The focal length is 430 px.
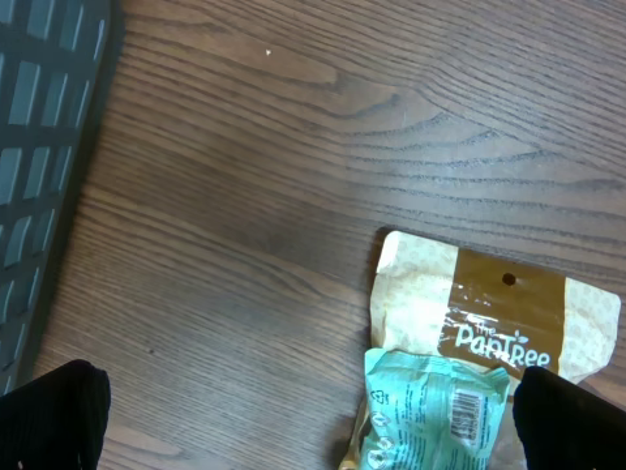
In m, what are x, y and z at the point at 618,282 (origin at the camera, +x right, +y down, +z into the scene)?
(0.194, 0.030, 0.270)

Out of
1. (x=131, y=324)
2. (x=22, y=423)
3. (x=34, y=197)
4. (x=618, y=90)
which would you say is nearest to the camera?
(x=22, y=423)

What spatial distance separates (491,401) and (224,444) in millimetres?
186

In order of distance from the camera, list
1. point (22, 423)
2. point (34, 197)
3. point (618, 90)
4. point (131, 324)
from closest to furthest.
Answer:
point (22, 423) < point (34, 197) < point (618, 90) < point (131, 324)

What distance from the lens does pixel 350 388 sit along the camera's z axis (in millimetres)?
290

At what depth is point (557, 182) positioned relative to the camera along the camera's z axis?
0.261m

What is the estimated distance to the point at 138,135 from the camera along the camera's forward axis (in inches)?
10.57

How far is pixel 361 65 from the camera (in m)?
0.256

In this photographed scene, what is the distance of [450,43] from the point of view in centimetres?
25.1

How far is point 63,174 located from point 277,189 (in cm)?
12.5

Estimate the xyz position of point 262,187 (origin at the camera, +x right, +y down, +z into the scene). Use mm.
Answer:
(-32, -30, 270)

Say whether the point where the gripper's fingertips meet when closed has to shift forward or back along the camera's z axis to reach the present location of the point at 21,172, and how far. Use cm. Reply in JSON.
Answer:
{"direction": "forward", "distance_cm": 10.1}

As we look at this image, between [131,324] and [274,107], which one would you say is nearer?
[274,107]

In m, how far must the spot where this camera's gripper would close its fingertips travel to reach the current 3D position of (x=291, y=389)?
0.211

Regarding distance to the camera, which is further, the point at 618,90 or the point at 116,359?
the point at 116,359

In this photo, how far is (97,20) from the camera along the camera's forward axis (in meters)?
0.222

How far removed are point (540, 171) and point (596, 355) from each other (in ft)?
0.380

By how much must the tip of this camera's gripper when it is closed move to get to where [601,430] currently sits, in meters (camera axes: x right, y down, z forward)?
(0.050, -0.002, -0.026)

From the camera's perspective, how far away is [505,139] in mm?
258

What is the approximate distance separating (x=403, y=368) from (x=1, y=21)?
24.9cm

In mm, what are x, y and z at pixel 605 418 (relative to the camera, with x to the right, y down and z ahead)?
(48, 30, 70)

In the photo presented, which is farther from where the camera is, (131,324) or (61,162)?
(131,324)

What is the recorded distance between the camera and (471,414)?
0.760 ft

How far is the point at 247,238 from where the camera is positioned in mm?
276

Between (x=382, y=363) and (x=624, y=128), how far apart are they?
0.201 m

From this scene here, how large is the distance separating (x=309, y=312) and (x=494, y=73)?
18.7cm

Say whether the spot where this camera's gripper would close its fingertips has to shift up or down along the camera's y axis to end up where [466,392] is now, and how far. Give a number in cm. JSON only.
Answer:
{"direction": "down", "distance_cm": 5.3}
